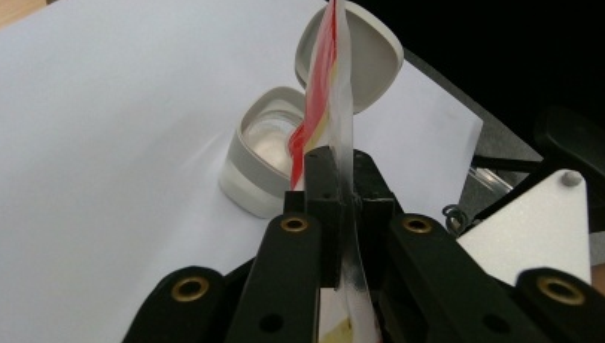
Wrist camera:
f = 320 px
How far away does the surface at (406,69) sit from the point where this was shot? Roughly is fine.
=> The depth is 0.47 metres.
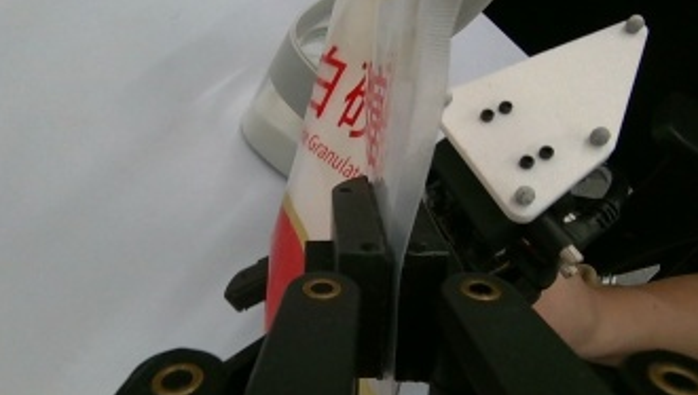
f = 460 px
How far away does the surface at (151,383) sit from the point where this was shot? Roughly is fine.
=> The depth is 0.06 metres.
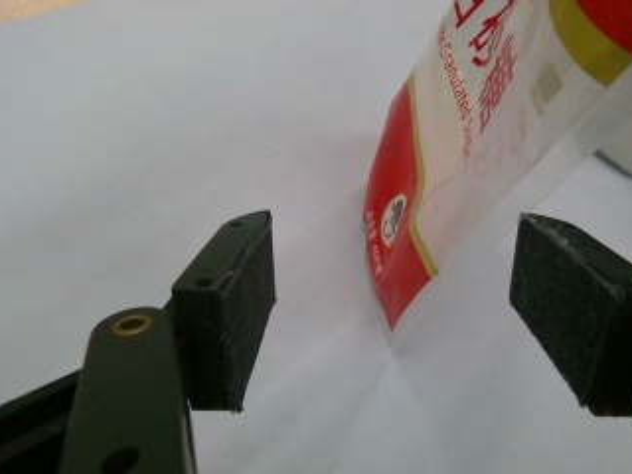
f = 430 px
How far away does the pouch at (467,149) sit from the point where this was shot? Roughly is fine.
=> The depth is 0.13 metres.
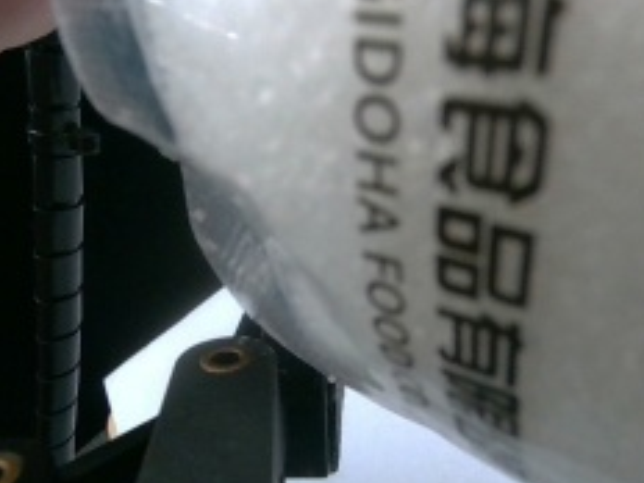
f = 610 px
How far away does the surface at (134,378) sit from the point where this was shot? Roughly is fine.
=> The depth is 0.40 metres.
